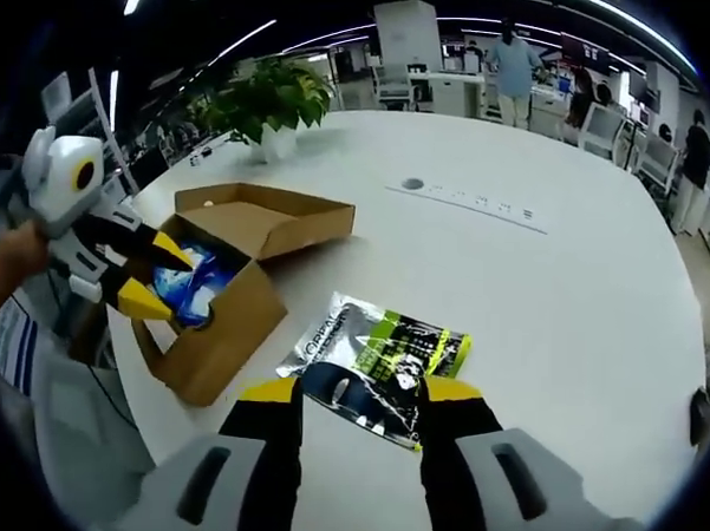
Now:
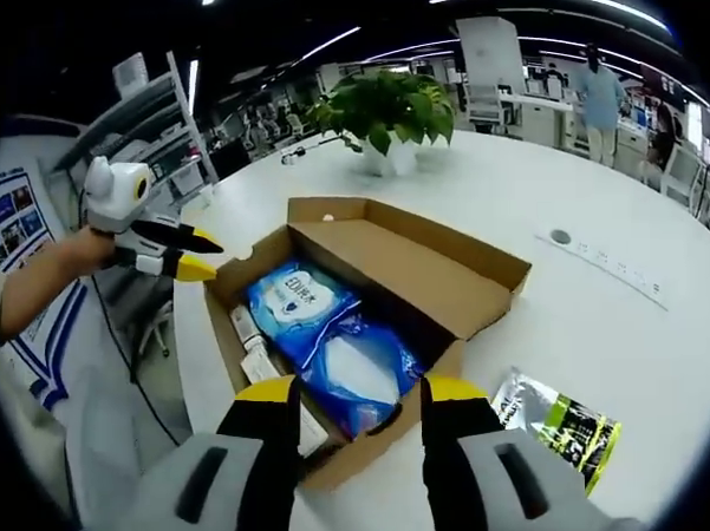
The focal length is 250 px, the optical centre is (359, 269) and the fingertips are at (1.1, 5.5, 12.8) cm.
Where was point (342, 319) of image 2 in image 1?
[206, 273]
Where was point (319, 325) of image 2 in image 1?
[191, 280]
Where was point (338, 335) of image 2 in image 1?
[202, 284]
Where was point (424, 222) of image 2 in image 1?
[278, 193]
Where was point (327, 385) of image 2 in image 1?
[186, 313]
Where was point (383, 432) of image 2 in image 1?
[208, 330]
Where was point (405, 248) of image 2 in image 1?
[261, 215]
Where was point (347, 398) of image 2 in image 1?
[197, 318]
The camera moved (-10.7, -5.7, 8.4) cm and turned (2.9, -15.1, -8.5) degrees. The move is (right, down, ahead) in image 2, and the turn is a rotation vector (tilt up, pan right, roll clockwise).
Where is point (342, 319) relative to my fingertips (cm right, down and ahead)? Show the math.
In image 1: (206, 273)
Lens distortion: too large to triangulate
Estimated depth ≈ 24.9 cm
Right of the camera = (x - centre x) × depth / focal length = (342 - 359) × 24.9 / 250 = -1.7 cm
Down from the camera = (y - centre y) × depth / focal length = (319 - 269) × 24.9 / 250 = 5.0 cm
Offset = (right, down, depth) - fingertips = (-1.7, 5.0, 24.9) - (1.1, 5.5, 12.8) = (-2.8, -0.5, 12.1) cm
Is that point where the fingertips would close? no
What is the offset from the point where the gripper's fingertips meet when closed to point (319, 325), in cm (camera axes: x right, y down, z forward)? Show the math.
In image 1: (191, 280)
Lens distortion: too large to triangulate
Estimated depth ≈ 25.4 cm
Right of the camera = (x - centre x) × depth / focal length = (319 - 359) × 25.4 / 250 = -4.1 cm
Down from the camera = (y - centre y) × depth / focal length = (325 - 269) × 25.4 / 250 = 5.7 cm
Offset = (right, down, depth) - fingertips = (-4.1, 5.7, 25.4) - (1.1, 5.5, 12.8) = (-5.2, 0.2, 12.6) cm
Is that point where the fingertips would close? no
